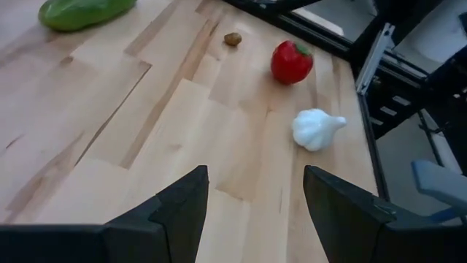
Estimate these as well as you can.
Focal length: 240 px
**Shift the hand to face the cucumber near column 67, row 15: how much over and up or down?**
left: 218 millimeters and up: 94 millimeters

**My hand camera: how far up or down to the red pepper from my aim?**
up: 40 millimeters

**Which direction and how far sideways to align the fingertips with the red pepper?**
right: 78 millimeters

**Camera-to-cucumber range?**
288 millimeters

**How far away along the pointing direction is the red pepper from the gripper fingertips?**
288 millimeters

